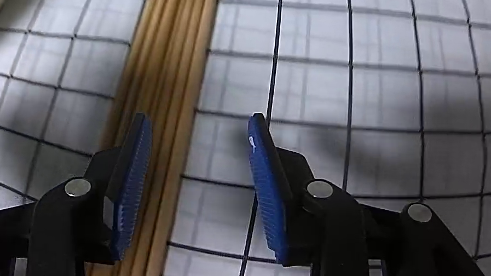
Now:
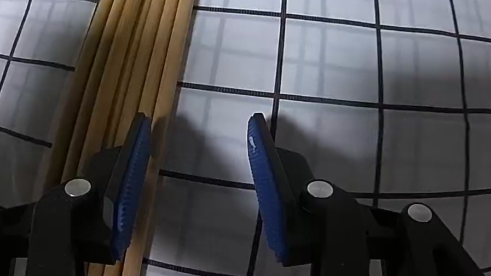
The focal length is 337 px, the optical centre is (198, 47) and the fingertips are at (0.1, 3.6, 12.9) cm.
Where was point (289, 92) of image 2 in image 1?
[278, 117]
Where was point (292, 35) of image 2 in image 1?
[282, 73]
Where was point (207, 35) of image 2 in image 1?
[217, 73]
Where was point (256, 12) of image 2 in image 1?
[255, 55]
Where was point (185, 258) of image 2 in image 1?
[199, 240]
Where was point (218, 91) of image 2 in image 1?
[225, 116]
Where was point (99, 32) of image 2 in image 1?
[132, 70]
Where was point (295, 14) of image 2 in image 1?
[285, 56]
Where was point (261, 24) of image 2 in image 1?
[259, 64]
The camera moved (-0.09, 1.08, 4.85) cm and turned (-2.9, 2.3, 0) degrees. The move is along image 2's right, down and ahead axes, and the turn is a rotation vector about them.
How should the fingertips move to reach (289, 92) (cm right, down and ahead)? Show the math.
Same point in image 1: (278, 117)
Lens distortion: small
With the camera's turn undone = (278, 117) rotated by (2.9, -2.3, 0) degrees = (263, 99)
Shift in x = 263 - 289 = -26 px
Pixels from centre = 263 - 198 = 65 px
Depth = (focal length × move right - pixels from centre × move ahead) / shift = (337 × (-0.09) - 65 × 4.85) / (-26) = (-30.33 - 315.25) / (-26) = -345.58 / (-26) = 13.3 cm
Right of the camera = (x - centre x) × depth / focal length = (289 - 198) × 13.3 / 337 = 3.6 cm
Down from the camera = (y - centre y) × depth / focal length = (92 - 47) × 13.3 / 337 = 1.8 cm
From the fingertips = (right, down, depth) - fingertips = (3.6, 1.8, 13.3) - (0.1, 3.6, 12.9) = (3.5, -1.8, 0.4) cm
Between the fingers? maybe
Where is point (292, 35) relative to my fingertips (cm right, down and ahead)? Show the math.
Same point in image 1: (282, 73)
Lens distortion: small
With the camera's turn undone = (282, 73) rotated by (2.9, -2.3, 0) degrees = (268, 56)
Shift in x = 268 - 292 = -24 px
Pixels from centre = 268 - 198 = 70 px
Depth = (focal length × move right - pixels from centre × move ahead) / shift = (337 × (-0.09) - 70 × 4.85) / (-24) = (-30.33 - 339.5) / (-24) = -369.83 / (-24) = 15.4 cm
Right of the camera = (x - centre x) × depth / focal length = (292 - 198) × 15.4 / 337 = 4.3 cm
Down from the camera = (y - centre y) × depth / focal length = (35 - 47) × 15.4 / 337 = -0.5 cm
From the fingertips = (right, down, depth) - fingertips = (4.3, -0.5, 15.4) - (0.1, 3.6, 12.9) = (4.2, -4.1, 2.5) cm
Between the fingers? no
